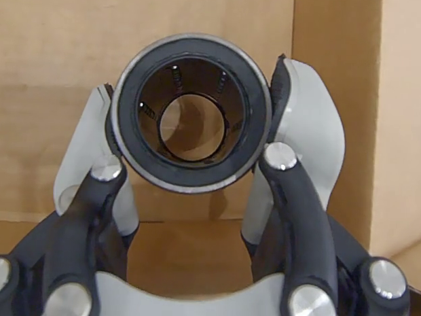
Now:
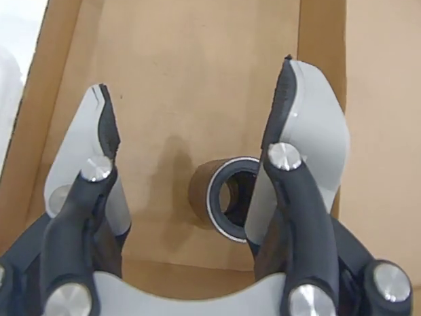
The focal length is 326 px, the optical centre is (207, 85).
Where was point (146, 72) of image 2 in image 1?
out of view
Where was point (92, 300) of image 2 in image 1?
on the gripper
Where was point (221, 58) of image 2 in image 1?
out of view
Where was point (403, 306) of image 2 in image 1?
on the gripper
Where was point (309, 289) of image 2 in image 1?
on the gripper
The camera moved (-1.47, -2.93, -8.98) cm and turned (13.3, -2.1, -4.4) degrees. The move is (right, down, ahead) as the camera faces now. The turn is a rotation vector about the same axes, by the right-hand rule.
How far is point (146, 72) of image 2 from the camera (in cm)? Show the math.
Match in image 1: out of view, so can't triangulate
Depth: about 27.8 cm
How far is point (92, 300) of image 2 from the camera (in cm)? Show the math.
Match in image 1: it moves with the camera, so can't triangulate
Depth: about 5.7 cm
